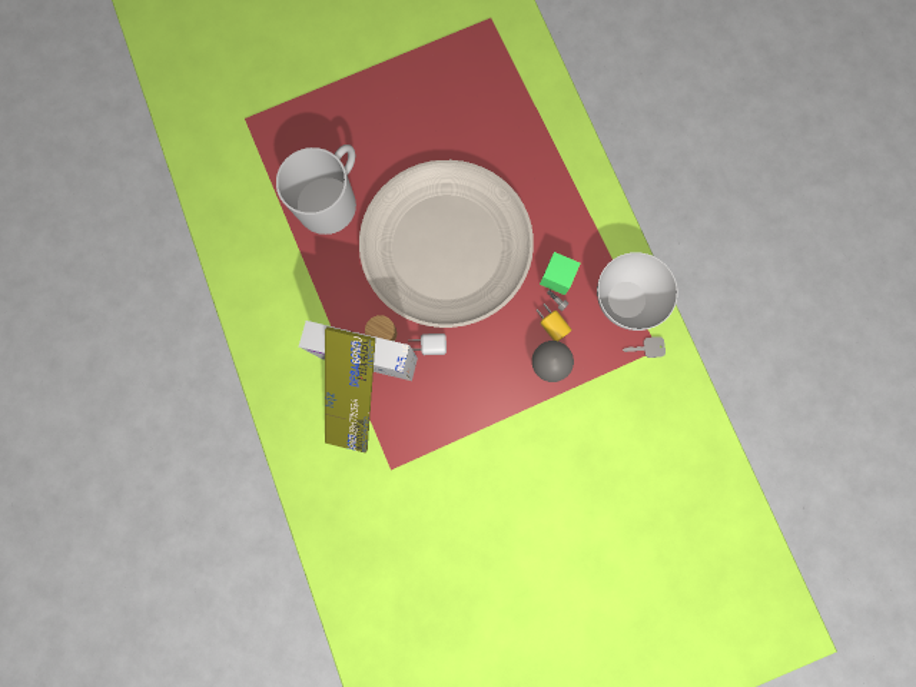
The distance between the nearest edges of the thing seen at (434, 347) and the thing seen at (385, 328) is 1.8 centimeters.
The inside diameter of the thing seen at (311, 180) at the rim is 8.6 centimeters.
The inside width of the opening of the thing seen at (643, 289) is 10.0 centimeters.
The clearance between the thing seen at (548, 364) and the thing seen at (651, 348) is 7.7 centimeters.
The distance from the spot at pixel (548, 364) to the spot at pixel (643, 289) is 18.3 centimeters.
